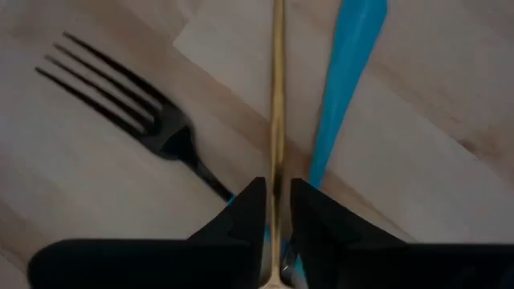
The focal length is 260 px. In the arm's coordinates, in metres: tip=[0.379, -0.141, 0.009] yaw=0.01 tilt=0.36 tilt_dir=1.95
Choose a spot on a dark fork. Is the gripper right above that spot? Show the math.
Dark fork: at (165, 135)
Going straight down, the gripper lands at: (283, 190)
Offset right in the image ≈ -0.054 m
Offset up in the image ≈ 0.025 m
Image right, in the arm's axes = (cos(yaw), sin(yaw)) = (cos(0.01), sin(0.01)) = (1.000, 0.010)
Image up, in the arm's axes = (-sin(yaw), cos(yaw)) = (-0.010, 1.000)
Move = offset right × image right + offset up × image up = -0.054 × (1.000, 0.010) + 0.025 × (-0.010, 1.000) = (-0.054, 0.024) m
New position = tip + move = (0.379, -0.141) + (-0.054, 0.024) = (0.325, -0.117) m
Distance to move = √((-0.054)² + 0.024²) = 0.059 m
Lined up (within 0.02 m)? 0.059 ≥ 0.02, so no
